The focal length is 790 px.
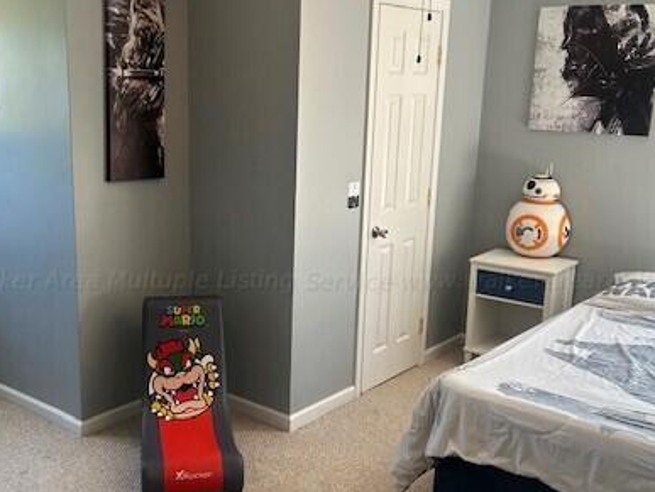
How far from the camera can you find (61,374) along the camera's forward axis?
382 centimetres

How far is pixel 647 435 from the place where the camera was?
2.62 meters

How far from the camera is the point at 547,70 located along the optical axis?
4735mm

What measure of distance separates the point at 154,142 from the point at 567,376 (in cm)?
219

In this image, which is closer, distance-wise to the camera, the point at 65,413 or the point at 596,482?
the point at 596,482

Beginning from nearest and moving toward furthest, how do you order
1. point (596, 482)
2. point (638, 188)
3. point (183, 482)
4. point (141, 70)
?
point (596, 482)
point (183, 482)
point (141, 70)
point (638, 188)

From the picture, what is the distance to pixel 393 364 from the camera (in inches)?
183

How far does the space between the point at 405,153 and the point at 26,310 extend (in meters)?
2.17

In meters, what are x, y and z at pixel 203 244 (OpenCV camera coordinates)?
(-0.65, -0.01, 4.12)

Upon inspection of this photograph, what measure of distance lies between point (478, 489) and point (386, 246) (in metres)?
1.71

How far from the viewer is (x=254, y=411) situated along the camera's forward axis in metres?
4.05

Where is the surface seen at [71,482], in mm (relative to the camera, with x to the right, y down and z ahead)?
(-1110, 1030, 3348)

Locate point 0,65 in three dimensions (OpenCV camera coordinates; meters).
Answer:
(-1.55, -0.86, 3.73)

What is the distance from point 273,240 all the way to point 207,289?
0.57 m

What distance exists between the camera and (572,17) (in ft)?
15.1

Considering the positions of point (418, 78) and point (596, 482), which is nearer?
point (596, 482)

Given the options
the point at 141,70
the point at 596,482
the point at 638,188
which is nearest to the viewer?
the point at 596,482

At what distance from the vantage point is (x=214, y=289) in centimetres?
413

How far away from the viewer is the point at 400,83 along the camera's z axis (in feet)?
13.9

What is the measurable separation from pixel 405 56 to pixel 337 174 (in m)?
0.81

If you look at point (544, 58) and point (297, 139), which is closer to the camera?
point (297, 139)

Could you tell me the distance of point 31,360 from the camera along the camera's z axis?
3966 mm

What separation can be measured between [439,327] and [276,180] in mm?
1838
